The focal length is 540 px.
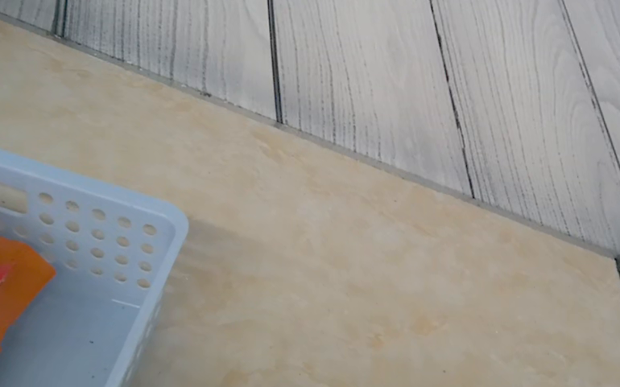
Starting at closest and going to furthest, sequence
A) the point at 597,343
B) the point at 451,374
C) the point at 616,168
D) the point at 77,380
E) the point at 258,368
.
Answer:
1. the point at 77,380
2. the point at 258,368
3. the point at 451,374
4. the point at 597,343
5. the point at 616,168

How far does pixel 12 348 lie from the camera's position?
0.335 m

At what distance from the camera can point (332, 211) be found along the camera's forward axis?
0.481m

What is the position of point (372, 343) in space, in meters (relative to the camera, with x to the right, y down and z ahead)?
(0.048, 0.105, 0.395)

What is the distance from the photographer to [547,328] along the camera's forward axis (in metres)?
0.452

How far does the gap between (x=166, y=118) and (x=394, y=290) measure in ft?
0.819

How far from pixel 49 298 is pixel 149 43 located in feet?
0.915

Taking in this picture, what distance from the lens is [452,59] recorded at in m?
0.505

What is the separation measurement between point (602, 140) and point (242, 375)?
407 millimetres

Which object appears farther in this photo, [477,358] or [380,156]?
[380,156]

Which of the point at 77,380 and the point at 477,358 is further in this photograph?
the point at 477,358

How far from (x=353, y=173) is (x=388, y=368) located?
0.198 m

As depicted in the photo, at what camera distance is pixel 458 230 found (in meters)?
0.508

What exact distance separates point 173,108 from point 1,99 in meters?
0.129

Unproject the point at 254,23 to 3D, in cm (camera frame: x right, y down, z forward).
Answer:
(-4.7, -14.6, 52.7)

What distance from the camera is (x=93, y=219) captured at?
0.337m

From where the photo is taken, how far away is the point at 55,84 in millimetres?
506

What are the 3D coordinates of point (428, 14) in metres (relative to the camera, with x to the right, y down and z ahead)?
(0.111, -0.150, 0.489)

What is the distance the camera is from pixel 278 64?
1.780ft

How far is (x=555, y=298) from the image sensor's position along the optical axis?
18.92 inches

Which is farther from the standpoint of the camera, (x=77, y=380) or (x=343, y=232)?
(x=343, y=232)

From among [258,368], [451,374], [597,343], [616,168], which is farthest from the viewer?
[616,168]

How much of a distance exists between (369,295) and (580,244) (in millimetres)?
281
